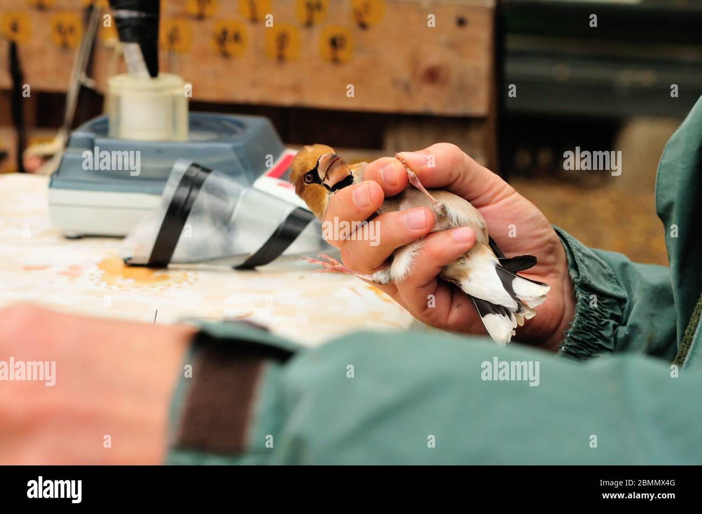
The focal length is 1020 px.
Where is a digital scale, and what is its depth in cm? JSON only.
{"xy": [156, 160], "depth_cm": 87.8}
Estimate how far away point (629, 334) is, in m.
0.700
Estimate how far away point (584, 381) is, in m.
0.434
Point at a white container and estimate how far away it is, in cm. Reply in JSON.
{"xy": [147, 107], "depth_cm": 90.8}
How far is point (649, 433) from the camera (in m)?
0.426
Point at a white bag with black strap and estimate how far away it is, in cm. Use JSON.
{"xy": [220, 225], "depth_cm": 79.6}
